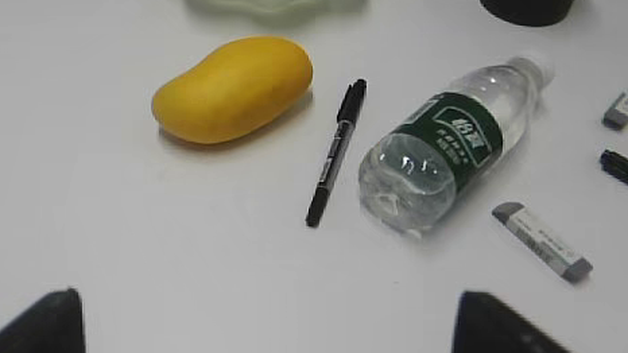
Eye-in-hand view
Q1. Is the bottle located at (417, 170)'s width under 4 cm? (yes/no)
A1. no

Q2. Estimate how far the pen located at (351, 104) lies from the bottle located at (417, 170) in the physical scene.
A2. 10.5 cm

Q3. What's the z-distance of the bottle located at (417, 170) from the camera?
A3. 39.4 cm

